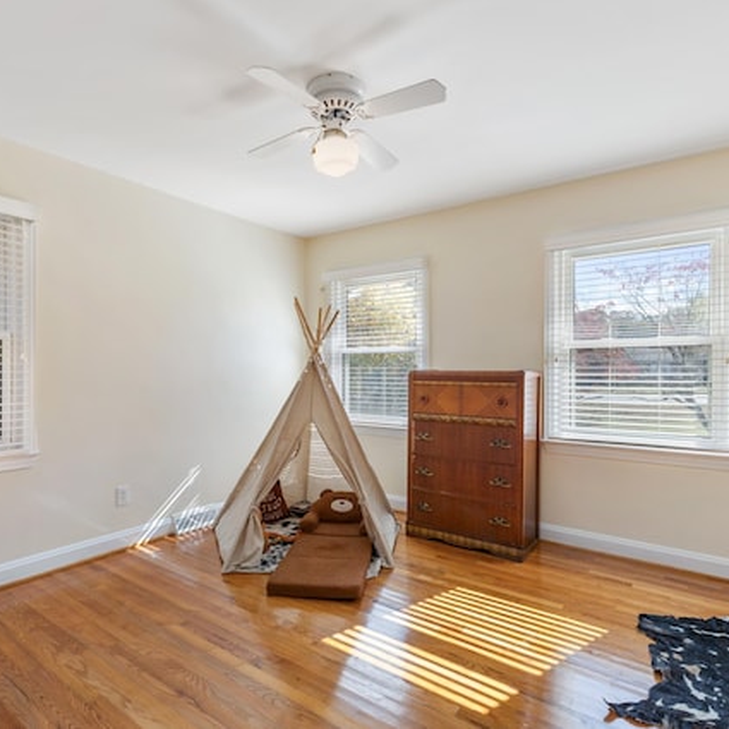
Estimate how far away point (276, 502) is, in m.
4.070
